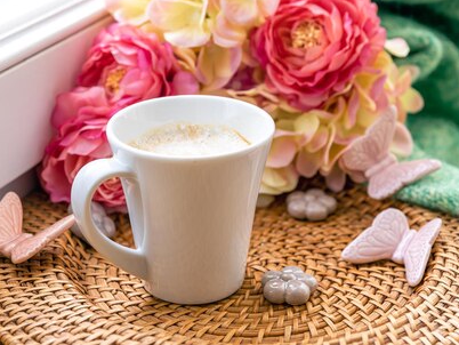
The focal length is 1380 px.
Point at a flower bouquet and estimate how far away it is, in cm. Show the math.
Position in the image: (239, 43)
Endpoints: (91, 47), (403, 40)
Apparent span = sqrt((403 - 91)**2 + (47 - 40)**2) = 312 px
Actual span ~ 18.6 cm
Depth = focal length * actual span / apparent span = 1380 * 18.6 / 312 = 82.3 cm
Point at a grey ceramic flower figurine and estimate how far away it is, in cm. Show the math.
Position in the image: (288, 286)
Endpoints: (263, 287), (316, 286)
Apparent span = sqrt((316 - 263)**2 + (287 - 286)**2) = 53 px
Actual span ~ 2.8 cm
Depth = focal length * actual span / apparent span = 1380 * 2.8 / 53 = 72.9 cm
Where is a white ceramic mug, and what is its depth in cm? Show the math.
Position in the image: (182, 198)
Endpoints: (170, 301), (193, 95)
Apparent span = sqrt((193 - 170)**2 + (301 - 95)**2) = 207 px
Actual span ~ 10.6 cm
Depth = focal length * actual span / apparent span = 1380 * 10.6 / 207 = 70.7 cm
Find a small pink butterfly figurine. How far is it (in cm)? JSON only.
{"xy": [13, 233], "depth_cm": 74.2}
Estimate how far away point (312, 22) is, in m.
0.82
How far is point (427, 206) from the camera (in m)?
0.81
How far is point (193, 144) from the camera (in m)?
0.71
